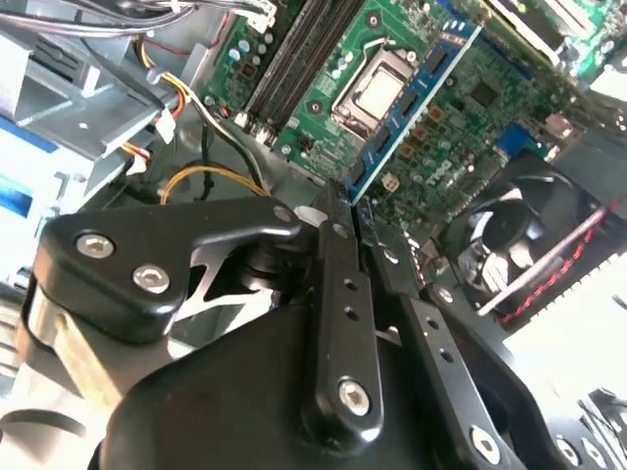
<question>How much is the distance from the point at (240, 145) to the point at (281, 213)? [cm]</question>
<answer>about 22.7 cm</answer>
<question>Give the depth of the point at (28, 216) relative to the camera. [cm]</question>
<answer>about 19.1 cm</answer>
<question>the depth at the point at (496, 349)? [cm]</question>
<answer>about 10.4 cm</answer>
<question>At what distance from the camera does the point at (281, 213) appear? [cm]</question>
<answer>about 11.6 cm</answer>
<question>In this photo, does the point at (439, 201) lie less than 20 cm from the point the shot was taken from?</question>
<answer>no</answer>
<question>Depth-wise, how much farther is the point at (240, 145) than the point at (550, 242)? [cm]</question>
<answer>about 10.8 cm</answer>
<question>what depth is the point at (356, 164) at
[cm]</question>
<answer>about 16.8 cm</answer>
